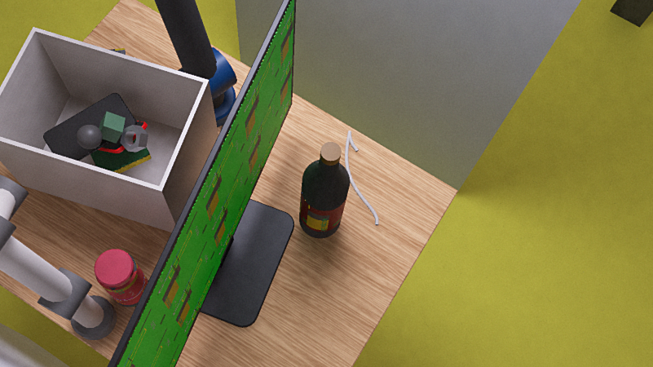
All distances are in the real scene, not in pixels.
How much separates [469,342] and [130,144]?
1240mm

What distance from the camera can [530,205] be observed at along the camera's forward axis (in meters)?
2.237

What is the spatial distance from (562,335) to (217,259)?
1308mm

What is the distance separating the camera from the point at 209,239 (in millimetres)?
1034

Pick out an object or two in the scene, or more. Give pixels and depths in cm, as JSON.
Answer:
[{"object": "cube", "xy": [112, 126], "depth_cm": 119.5}, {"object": "jar", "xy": [121, 276], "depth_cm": 111.5}]

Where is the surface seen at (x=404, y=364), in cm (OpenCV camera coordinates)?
(21.8, 50.3, 203.9)

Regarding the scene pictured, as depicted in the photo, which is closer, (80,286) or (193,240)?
(193,240)

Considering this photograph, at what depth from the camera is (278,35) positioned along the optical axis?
0.992 metres

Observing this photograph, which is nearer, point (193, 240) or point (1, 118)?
point (193, 240)

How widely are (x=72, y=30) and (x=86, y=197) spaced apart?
50.50 inches

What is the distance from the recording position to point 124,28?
1.447m

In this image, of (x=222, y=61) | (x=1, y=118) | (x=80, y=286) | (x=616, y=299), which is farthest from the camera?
(x=616, y=299)

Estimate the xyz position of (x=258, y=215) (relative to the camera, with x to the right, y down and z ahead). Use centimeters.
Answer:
(-12.3, 5.8, 131.2)

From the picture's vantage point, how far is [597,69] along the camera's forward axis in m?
2.430

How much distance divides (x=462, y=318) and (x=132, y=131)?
1.229 metres

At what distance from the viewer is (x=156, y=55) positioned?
142.9 cm

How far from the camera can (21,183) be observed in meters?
1.302

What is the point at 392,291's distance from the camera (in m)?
1.286
